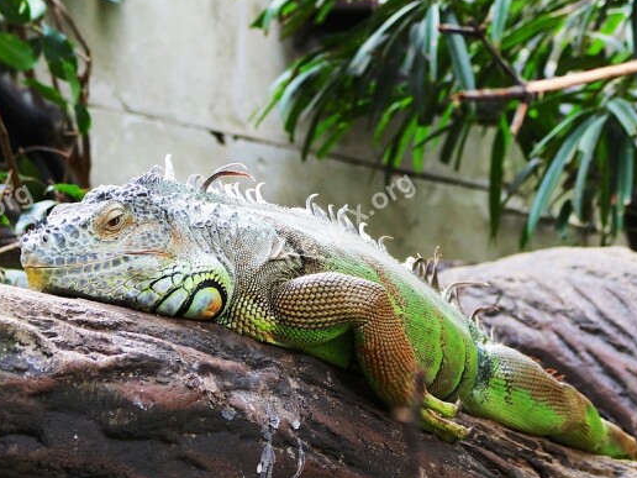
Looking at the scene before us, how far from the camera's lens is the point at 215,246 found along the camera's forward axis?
125 inches

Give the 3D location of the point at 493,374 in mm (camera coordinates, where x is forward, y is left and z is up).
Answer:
(3961, -699, -544)

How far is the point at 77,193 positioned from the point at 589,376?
293 centimetres

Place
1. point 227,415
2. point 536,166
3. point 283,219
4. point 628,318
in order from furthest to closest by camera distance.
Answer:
point 536,166 > point 628,318 > point 283,219 > point 227,415

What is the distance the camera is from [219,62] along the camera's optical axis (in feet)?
26.3

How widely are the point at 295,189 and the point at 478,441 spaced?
4888 millimetres

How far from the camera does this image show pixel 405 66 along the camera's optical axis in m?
6.83

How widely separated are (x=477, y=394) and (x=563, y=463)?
18.2 inches

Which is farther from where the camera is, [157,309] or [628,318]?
[628,318]

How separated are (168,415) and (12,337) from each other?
46cm

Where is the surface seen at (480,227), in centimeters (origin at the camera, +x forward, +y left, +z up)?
(956, -156, 11)

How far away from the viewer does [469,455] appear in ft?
11.7

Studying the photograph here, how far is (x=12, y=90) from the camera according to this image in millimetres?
6436

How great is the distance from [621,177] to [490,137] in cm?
366

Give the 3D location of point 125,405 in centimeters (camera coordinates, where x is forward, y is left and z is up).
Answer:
(272, 52, -45)

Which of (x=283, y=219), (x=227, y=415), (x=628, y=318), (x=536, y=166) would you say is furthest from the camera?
(x=536, y=166)

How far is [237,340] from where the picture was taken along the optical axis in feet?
10.2

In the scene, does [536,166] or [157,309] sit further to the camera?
[536,166]

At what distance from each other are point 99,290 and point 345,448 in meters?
0.90

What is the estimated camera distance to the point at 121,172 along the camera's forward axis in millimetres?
7319

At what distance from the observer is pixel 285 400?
10.1 ft

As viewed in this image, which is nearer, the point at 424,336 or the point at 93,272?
the point at 93,272

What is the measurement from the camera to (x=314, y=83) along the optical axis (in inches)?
284
